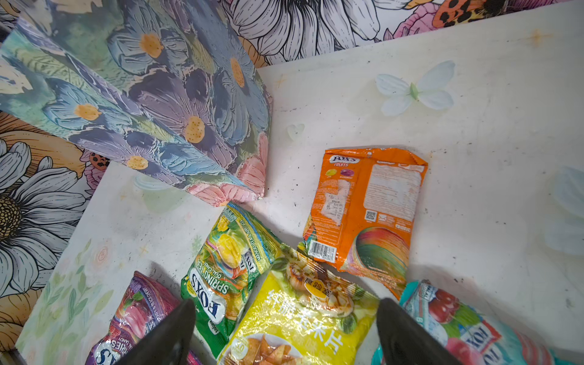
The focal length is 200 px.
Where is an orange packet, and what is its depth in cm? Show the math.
Position in the image: (359, 224)
Edges: (350, 272), (384, 148)
Span in pixels = √((384 - 350)² + (272 - 148)²) = 129 px
Physical span ≈ 15.6 cm
Distance = focal length · physical span / span in pixels = 200 · 15.6 / 129 = 24.2 cm
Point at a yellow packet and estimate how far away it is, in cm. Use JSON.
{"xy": [309, 318], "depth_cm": 22.2}
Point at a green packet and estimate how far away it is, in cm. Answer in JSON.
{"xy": [238, 254], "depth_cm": 28.4}
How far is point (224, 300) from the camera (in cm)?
27.3
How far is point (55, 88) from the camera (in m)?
0.148
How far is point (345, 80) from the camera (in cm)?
36.1
